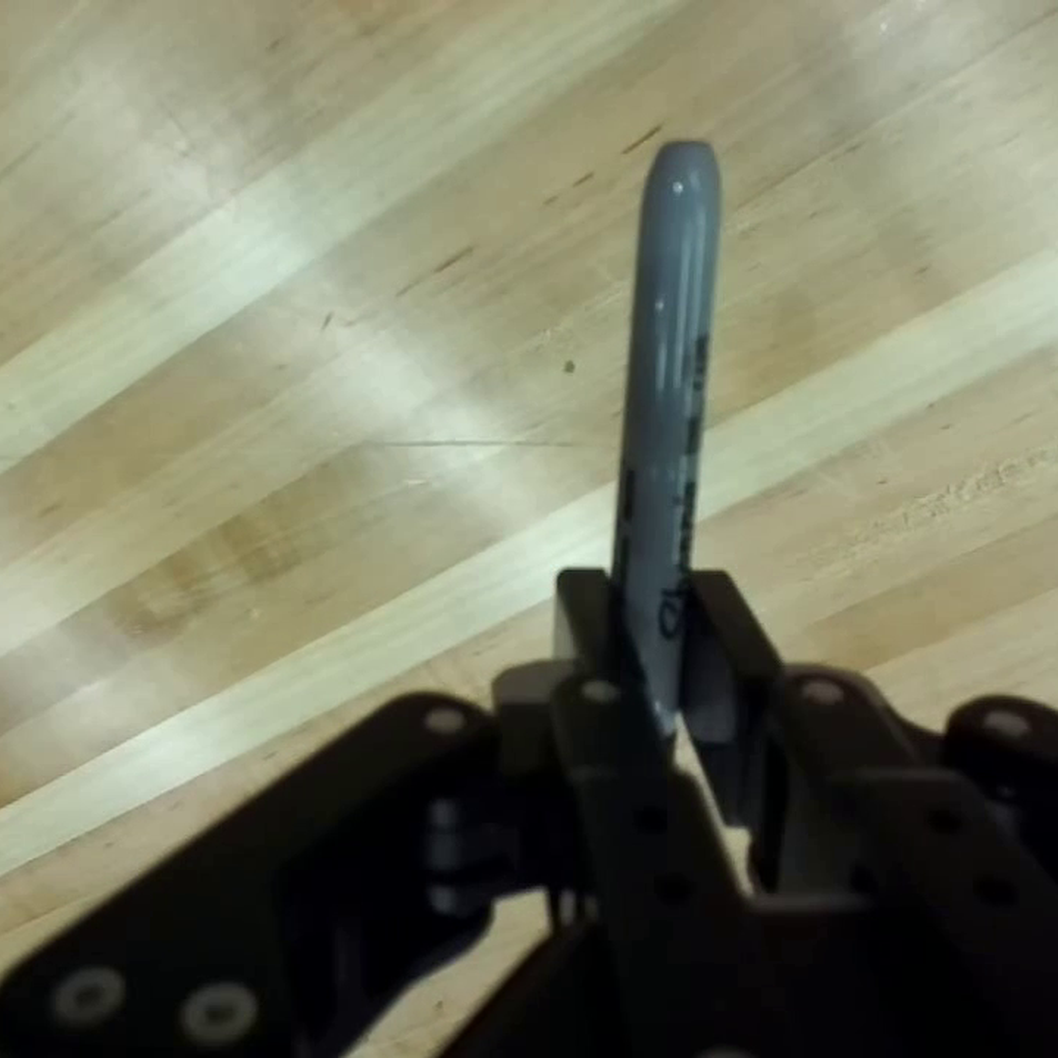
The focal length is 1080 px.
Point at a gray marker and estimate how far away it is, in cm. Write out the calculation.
Location: (673, 291)
Edge pixels: (623, 434), (699, 440)
Apparent size = √((699 − 623)² + (440 − 434)²) = 76 px
Real size ≈ 1.1 cm
Depth = focal length × real size ÷ apparent size = 1080 × 1.1 ÷ 76 = 15.6 cm
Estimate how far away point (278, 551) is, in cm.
33.8
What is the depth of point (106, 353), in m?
0.310
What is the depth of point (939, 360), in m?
0.295
